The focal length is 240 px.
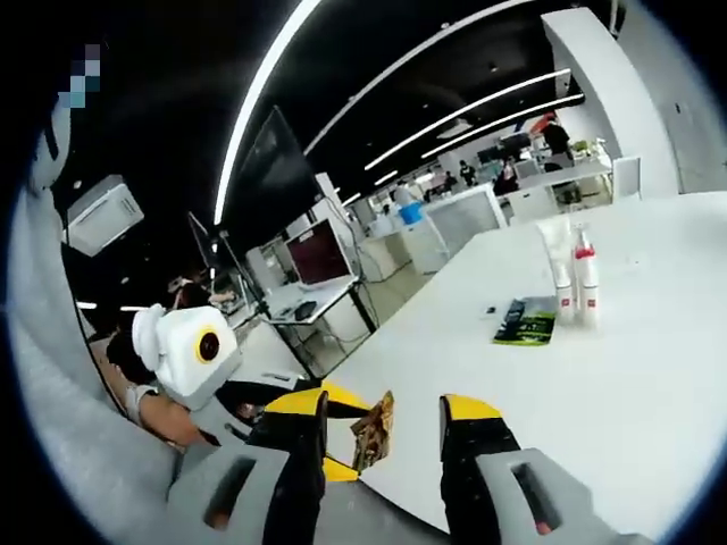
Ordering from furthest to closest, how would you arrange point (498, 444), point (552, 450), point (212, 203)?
point (212, 203) → point (552, 450) → point (498, 444)

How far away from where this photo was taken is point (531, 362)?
1.021 ft

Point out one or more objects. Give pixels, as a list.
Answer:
- table (636, 375)

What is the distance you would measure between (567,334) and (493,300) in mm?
238

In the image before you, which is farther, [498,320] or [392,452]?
[498,320]

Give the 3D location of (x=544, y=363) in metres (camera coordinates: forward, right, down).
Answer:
(0.291, 0.256, 0.122)

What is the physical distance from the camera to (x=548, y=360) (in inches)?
11.54

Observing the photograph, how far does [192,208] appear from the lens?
2795 millimetres

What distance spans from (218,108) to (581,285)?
2830 mm

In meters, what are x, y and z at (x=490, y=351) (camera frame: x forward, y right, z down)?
(0.391, 0.202, 0.121)

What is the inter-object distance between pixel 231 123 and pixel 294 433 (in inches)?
114.82

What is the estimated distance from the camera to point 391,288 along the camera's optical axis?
3.420m

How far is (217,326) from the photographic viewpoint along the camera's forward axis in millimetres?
150

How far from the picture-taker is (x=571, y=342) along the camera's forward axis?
288mm

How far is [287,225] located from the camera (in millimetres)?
836

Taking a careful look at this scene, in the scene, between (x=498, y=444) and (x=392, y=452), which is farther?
(x=392, y=452)

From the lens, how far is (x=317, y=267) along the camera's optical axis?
93.1 centimetres

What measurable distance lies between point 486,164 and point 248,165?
5.167m
